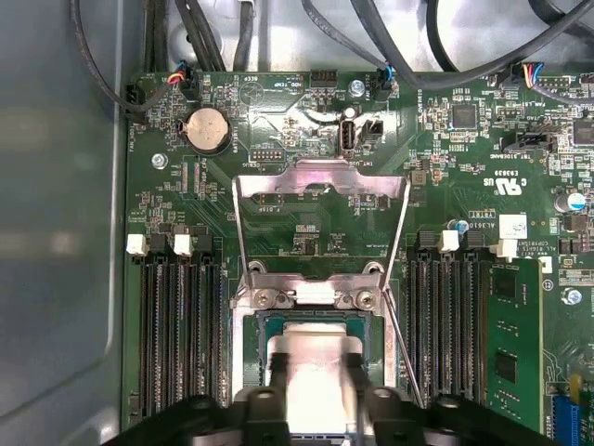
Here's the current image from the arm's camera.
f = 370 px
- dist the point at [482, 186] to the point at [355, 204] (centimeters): 6
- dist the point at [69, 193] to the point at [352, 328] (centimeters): 13
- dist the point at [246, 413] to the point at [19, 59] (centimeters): 13
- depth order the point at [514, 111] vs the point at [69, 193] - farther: point at [514, 111]
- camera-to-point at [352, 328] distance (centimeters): 16
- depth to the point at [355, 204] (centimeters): 17
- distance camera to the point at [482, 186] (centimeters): 17
